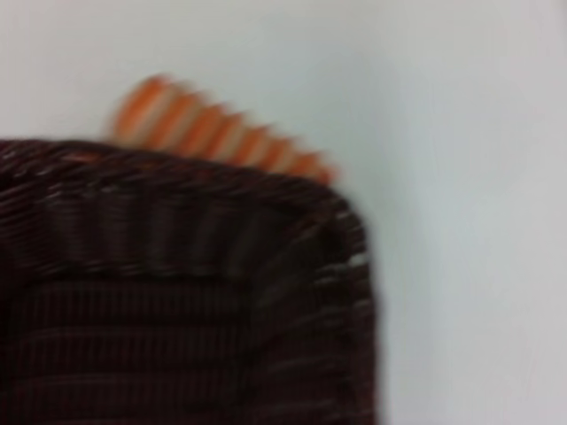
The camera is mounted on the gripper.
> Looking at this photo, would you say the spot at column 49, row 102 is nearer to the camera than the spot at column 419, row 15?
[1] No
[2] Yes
[2] Yes
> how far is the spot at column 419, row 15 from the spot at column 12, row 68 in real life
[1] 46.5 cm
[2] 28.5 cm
[2] 28.5 cm
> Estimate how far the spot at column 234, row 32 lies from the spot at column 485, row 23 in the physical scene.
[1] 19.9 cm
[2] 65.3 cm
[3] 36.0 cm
[1] 19.9 cm
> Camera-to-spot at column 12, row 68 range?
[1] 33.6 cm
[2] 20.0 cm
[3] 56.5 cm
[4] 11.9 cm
[1] 33.6 cm
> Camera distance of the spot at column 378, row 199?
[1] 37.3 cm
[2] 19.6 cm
[1] 37.3 cm
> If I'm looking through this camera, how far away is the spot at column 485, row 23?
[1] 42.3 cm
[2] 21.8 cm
[1] 42.3 cm
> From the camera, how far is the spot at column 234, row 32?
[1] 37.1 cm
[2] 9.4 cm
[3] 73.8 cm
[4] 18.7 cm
[1] 37.1 cm
